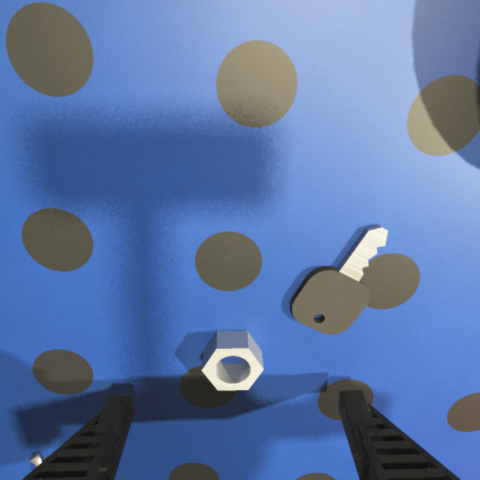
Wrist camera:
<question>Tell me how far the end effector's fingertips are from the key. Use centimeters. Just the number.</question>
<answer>5.8</answer>
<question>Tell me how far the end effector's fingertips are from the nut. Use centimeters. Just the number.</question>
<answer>1.2</answer>
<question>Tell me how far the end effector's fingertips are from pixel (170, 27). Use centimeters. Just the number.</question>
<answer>12.7</answer>
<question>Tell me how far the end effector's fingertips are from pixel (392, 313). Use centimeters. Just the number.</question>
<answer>6.7</answer>
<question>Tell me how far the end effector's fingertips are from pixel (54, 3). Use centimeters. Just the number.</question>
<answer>13.9</answer>
